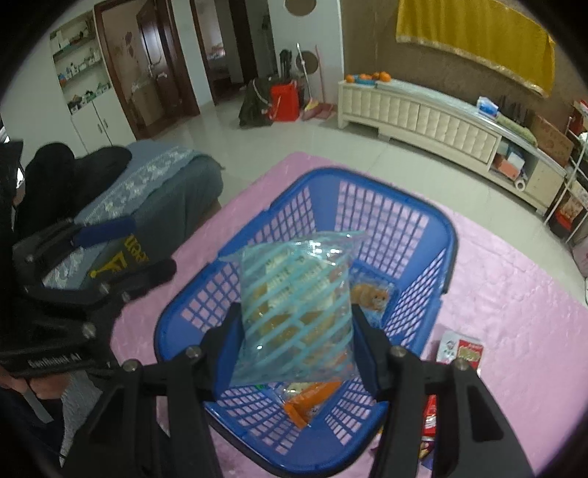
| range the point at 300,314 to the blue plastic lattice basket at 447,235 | 162 millimeters. |
